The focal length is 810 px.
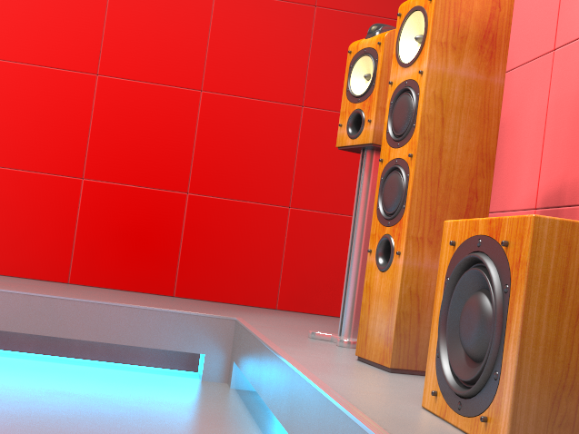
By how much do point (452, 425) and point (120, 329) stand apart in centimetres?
182

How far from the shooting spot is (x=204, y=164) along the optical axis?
3859mm

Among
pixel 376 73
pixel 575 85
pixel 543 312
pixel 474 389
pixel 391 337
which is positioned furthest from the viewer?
pixel 376 73

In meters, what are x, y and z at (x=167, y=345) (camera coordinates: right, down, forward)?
(-0.46, 0.49, 3.01)

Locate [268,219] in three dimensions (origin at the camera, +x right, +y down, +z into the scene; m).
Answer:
(-0.10, 0.01, 3.91)

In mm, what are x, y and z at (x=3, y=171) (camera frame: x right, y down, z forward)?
(-1336, -215, 3688)

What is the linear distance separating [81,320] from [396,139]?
4.78ft

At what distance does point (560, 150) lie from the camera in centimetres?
244

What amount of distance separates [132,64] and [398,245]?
2.18 metres

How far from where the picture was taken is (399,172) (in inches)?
83.3

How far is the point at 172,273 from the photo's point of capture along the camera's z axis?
381 cm

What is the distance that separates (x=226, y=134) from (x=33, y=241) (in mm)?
1048

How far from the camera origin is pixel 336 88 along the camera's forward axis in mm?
3987

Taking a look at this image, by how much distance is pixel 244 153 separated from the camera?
3894mm

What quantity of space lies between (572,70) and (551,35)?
0.21 m

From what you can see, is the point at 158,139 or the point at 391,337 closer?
the point at 391,337

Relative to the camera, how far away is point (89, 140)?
3764 millimetres

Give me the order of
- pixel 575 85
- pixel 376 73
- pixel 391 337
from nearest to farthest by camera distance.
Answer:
pixel 391 337 → pixel 575 85 → pixel 376 73

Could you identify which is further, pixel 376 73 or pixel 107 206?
pixel 107 206

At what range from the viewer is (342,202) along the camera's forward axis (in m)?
3.98

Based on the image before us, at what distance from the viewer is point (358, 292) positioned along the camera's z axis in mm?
2622

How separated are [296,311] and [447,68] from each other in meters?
2.05
